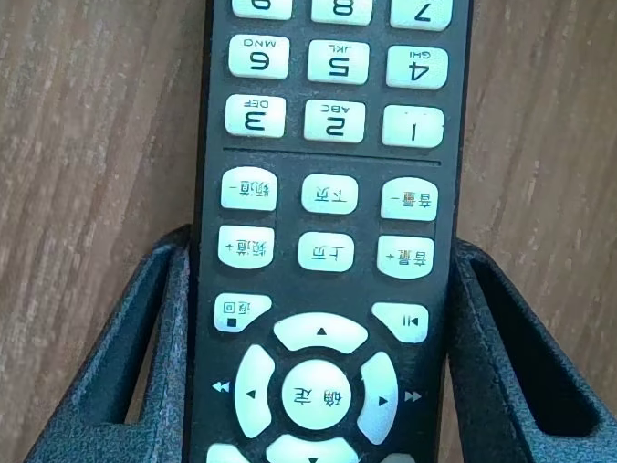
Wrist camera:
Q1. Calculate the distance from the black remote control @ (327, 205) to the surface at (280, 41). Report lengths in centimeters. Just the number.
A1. 2.7

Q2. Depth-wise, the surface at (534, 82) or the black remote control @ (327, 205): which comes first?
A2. black remote control @ (327, 205)

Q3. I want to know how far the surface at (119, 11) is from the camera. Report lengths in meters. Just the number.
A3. 0.126

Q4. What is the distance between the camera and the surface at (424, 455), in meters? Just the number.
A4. 0.094

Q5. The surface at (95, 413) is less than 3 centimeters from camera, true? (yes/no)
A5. no

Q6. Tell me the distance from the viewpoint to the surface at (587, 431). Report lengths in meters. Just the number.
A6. 0.076

